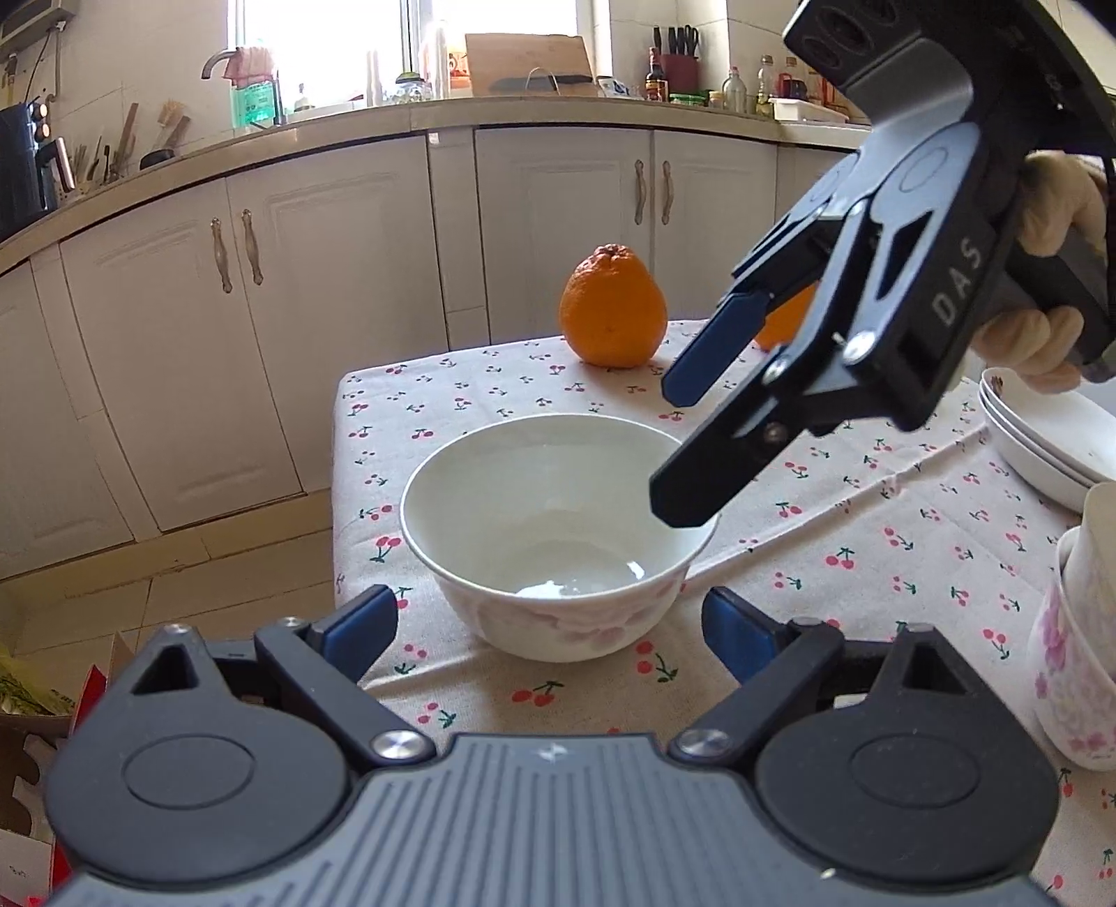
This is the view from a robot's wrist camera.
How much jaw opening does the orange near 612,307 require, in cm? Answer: about 8.2 cm
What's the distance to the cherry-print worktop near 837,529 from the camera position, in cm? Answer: about 23.2 cm
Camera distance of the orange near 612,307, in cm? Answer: about 35.9 cm
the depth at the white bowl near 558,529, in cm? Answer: about 22.5 cm
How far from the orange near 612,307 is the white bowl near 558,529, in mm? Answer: about 200 mm
